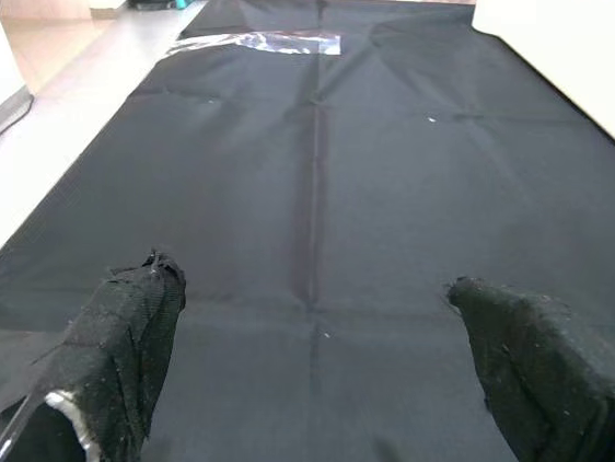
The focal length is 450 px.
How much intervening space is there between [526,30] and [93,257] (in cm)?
47.1

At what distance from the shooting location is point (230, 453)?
16.4cm

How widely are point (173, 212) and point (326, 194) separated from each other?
0.313ft

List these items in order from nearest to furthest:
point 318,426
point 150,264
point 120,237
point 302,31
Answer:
point 150,264 < point 318,426 < point 120,237 < point 302,31

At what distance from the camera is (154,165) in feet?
0.970

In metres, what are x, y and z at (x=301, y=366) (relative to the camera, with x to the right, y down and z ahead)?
(-0.003, 0.059, 0.193)

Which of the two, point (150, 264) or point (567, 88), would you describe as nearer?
point (150, 264)

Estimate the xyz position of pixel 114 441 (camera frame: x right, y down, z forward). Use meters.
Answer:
(-0.029, 0.032, 0.065)

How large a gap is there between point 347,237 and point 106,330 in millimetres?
198

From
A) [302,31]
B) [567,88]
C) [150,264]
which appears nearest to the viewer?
[150,264]

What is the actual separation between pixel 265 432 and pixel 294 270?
0.283 feet

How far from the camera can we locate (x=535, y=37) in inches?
17.66

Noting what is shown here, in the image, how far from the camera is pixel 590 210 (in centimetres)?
28.5

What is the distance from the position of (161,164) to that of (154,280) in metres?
0.230

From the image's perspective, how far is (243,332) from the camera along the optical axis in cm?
20.4

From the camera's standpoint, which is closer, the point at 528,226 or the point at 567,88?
the point at 528,226

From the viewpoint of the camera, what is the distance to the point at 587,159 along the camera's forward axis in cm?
32.8

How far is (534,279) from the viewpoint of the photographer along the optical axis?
240 millimetres

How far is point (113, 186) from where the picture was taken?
0.909 ft

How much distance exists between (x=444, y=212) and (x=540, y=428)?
215 mm

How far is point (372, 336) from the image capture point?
0.207m

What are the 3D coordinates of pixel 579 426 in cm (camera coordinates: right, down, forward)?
(3.9, 2.8, 6.5)

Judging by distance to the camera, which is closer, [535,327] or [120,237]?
[535,327]
